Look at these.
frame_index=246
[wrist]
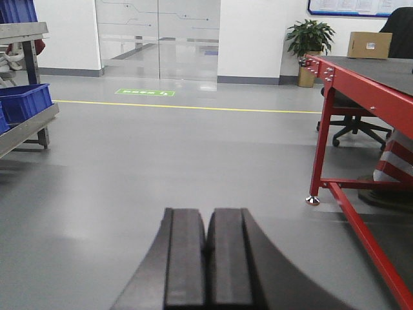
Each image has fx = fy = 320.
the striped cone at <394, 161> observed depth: 1.81 m
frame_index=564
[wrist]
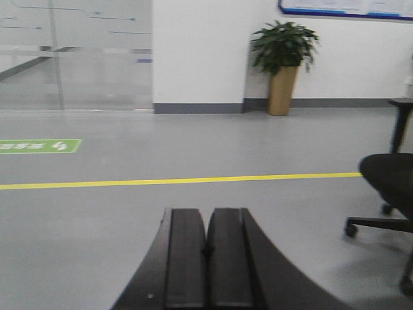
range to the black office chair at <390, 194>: 1.16 m
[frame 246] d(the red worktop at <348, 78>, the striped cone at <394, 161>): 0.67 m
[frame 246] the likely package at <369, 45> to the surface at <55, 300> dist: 2.07 m
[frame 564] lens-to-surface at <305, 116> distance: 3.48 m
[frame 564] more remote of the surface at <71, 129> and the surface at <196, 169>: the surface at <71, 129>
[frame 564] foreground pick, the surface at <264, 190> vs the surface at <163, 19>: the surface at <264, 190>
